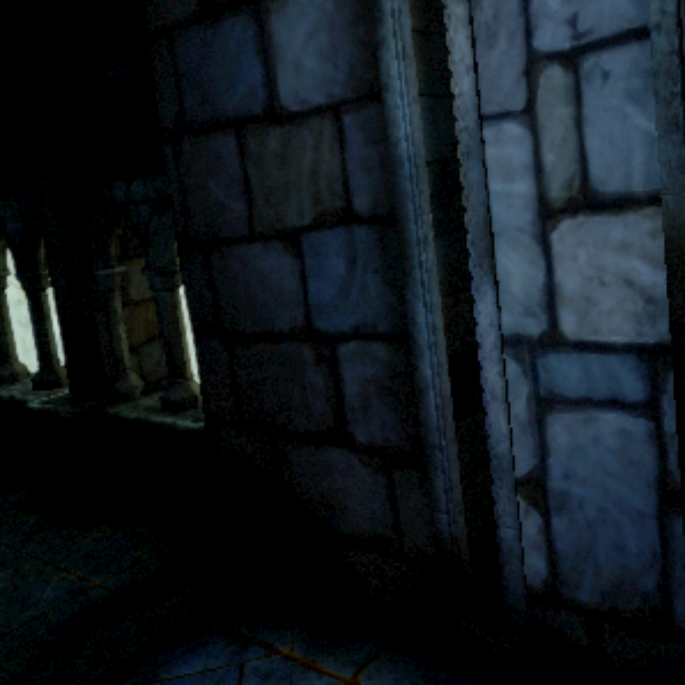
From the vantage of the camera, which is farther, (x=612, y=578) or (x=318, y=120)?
(x=318, y=120)

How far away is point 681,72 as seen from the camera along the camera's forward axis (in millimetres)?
1881

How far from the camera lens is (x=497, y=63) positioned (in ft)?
7.38

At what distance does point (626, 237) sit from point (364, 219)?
101 cm

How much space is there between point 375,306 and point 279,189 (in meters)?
0.66

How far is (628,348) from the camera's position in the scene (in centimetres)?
219

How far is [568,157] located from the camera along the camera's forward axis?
2.17 metres

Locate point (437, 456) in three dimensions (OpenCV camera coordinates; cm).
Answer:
(37, 41, 277)

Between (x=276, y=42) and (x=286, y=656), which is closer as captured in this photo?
(x=276, y=42)

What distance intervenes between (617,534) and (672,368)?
0.61m

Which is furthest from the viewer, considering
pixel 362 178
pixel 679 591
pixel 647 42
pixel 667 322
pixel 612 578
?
pixel 362 178

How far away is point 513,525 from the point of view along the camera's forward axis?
262cm

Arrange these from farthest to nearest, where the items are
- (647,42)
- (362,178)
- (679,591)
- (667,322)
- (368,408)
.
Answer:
(368,408) > (362,178) > (679,591) > (667,322) > (647,42)

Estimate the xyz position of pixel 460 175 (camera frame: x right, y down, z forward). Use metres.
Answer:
(0.41, -0.58, 2.47)

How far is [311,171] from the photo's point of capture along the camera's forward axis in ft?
9.47

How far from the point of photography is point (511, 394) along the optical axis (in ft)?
8.23

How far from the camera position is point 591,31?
2021 mm

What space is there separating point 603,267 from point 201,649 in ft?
7.54

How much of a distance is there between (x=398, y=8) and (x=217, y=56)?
0.96 m

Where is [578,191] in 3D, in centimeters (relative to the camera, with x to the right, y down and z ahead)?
(73, -47, 218)

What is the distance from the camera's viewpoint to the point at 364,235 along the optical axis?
9.12 ft

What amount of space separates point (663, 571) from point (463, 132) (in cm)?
154

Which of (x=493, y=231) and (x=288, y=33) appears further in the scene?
(x=288, y=33)
